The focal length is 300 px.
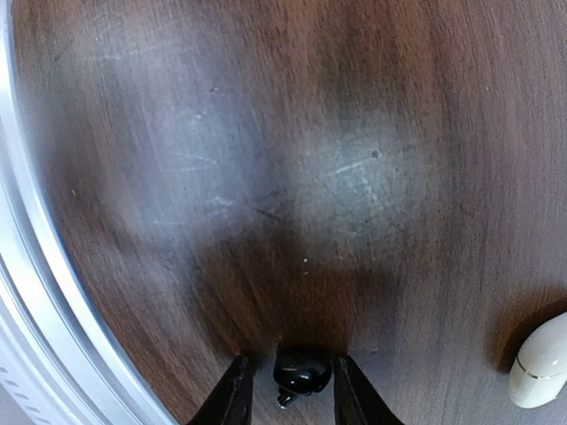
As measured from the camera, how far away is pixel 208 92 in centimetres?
6.6

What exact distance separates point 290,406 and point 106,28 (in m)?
0.14

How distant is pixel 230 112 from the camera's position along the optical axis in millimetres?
68

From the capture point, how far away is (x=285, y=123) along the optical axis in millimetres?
68

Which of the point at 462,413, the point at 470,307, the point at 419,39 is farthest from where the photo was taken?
the point at 462,413

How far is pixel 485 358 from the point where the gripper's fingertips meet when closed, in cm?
7.9

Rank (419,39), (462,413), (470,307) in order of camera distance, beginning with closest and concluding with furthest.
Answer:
(419,39) < (470,307) < (462,413)

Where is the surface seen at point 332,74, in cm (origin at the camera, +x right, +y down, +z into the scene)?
(1.0, -3.2, 6.5)

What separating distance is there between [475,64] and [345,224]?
57 millimetres

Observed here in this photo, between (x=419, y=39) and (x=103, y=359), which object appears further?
(x=103, y=359)

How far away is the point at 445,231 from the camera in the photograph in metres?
0.08

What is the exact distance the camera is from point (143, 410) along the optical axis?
102mm

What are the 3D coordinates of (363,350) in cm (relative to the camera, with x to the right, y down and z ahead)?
(2.5, 4.6, 8.9)

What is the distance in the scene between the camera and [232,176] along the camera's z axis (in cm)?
7.2

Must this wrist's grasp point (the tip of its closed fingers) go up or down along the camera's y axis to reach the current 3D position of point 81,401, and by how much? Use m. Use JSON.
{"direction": "down", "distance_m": 0.041}

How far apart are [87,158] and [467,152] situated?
104 millimetres

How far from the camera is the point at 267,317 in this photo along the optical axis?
0.277 ft

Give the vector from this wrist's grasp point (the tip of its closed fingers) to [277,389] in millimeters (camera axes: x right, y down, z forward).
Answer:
(-5, 9, 3)

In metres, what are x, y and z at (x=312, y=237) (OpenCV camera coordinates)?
(0.006, 0.007, 0.077)

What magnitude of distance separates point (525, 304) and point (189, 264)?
0.12m

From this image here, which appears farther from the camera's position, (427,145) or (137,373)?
(137,373)

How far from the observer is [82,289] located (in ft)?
0.27

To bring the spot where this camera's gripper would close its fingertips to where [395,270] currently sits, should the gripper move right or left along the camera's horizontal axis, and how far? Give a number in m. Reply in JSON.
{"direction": "right", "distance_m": 0.029}

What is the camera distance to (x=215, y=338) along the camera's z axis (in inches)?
3.43

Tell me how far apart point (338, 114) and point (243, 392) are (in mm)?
81

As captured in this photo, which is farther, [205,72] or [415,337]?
[415,337]

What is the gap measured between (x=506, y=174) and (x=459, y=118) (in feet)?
0.08
